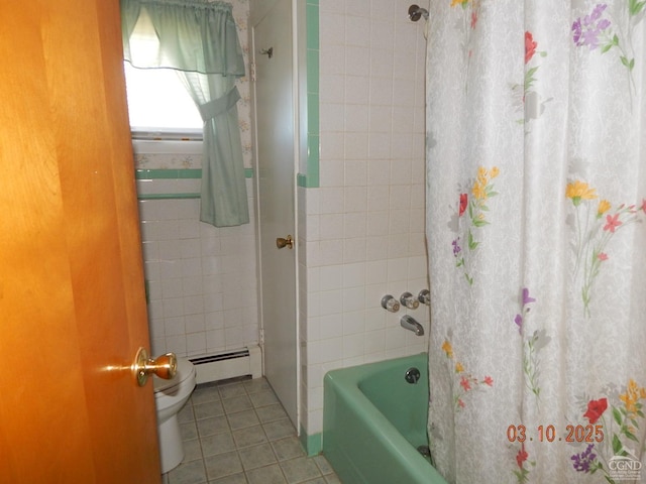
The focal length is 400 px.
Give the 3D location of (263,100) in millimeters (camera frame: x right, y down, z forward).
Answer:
(-310, -745, 2100)

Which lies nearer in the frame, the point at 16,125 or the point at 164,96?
the point at 16,125

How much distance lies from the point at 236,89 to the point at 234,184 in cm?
53

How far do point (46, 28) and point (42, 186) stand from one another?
0.20 metres

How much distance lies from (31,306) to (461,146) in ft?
3.02

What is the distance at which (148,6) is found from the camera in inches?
77.7

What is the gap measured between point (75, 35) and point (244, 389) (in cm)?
218

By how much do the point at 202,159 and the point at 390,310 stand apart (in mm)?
1291

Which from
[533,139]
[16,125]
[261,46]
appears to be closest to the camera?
[16,125]

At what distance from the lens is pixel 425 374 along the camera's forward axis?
75.4 inches

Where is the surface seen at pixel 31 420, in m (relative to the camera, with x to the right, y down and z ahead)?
(-0.34, 0.21, 0.46)

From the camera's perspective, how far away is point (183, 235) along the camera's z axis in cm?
231

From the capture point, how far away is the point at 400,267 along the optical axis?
186cm

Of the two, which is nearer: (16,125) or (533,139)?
(16,125)

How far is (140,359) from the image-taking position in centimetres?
81

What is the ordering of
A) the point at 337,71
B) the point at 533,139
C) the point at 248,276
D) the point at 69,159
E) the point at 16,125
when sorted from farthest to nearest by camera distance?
the point at 248,276 → the point at 337,71 → the point at 533,139 → the point at 69,159 → the point at 16,125

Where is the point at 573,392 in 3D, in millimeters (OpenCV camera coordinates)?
(549, 331, 875)

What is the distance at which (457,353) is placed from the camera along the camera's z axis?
1053 millimetres

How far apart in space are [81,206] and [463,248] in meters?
0.83

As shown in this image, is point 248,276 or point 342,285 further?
point 248,276

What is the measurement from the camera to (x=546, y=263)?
85 cm

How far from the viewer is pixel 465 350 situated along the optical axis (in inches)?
40.2

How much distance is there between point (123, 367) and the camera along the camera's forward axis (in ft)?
2.36
